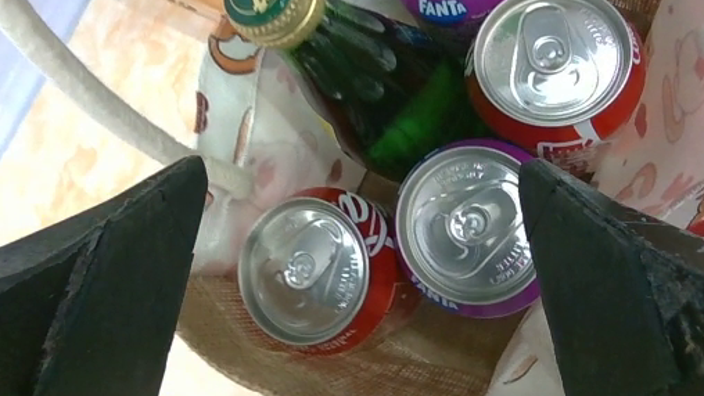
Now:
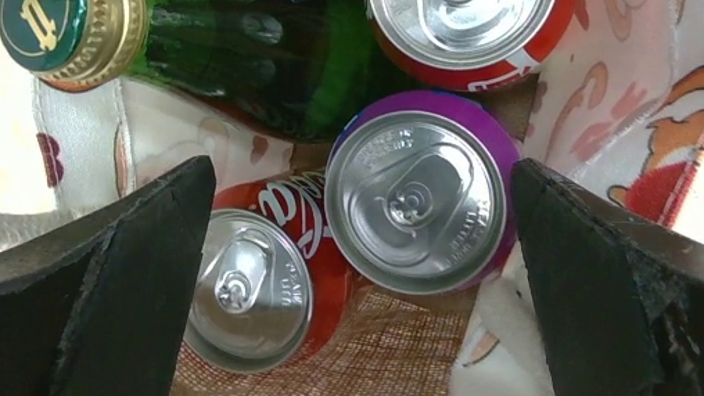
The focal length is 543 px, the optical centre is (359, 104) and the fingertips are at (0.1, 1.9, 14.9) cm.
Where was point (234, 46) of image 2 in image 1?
[361, 61]
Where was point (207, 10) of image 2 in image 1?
[350, 28]
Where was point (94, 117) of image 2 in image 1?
[235, 96]
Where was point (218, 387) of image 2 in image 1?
[262, 347]
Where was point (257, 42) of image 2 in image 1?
[376, 64]
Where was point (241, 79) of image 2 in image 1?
[357, 90]
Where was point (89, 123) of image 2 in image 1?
[231, 99]
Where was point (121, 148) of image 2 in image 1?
[245, 126]
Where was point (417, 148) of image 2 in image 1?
[485, 181]
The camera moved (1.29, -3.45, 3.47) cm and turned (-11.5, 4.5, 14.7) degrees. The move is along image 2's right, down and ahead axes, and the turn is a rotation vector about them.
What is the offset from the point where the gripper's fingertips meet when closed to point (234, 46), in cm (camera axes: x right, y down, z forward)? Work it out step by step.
Same point in image 1: (361, 61)
Lens distortion: small
With the camera's turn undone = (361, 61) rotated by (11.5, -4.5, -14.7) degrees = (292, -45)
Disparity in y = -45 - 46 = -91 px
Pixels from centre = -45 - 104 = -149 px
Depth = (focal length · move down - pixels from centre · move ahead) / disparity = (543 · (-3.45) - (-149) · 3.47) / (-91) = (-1873.35 - (-517.03)) / (-91) = -1356.32 / (-91) = 14.9 cm
Right of the camera = (x - centre x) · depth / focal length = (234 - 359) · 14.9 / 543 = -3.4 cm
Down from the camera = (y - centre y) · depth / focal length = (46 - 104) · 14.9 / 543 = -1.6 cm
From the fingertips = (right, down, depth) - fingertips = (-3.4, -1.6, 14.9) - (0.1, 1.9, 14.9) = (-3.5, -3.5, 0.0) cm
Would closing now pinch that exact spot? no
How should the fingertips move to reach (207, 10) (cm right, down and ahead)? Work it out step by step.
Same point in image 1: (350, 28)
Lens distortion: small
With the camera's turn undone = (350, 28) rotated by (11.5, -4.5, -14.7) degrees = (271, -77)
Disparity in y = -77 - 10 = -87 px
Pixels from centre = -77 - 104 = -181 px
Depth = (focal length · move down - pixels from centre · move ahead) / disparity = (543 · (-3.45) - (-181) · 3.47) / (-87) = (-1873.35 - (-628.07)) / (-87) = -1245.28 / (-87) = 14.3 cm
Right of the camera = (x - centre x) · depth / focal length = (207 - 359) · 14.3 / 543 = -4.0 cm
Down from the camera = (y - centre y) · depth / focal length = (10 - 104) · 14.3 / 543 = -2.5 cm
From the fingertips = (right, down, depth) - fingertips = (-4.0, -2.5, 14.3) - (0.1, 1.9, 14.9) = (-4.1, -4.4, -0.6) cm
Would closing now pinch that exact spot? no
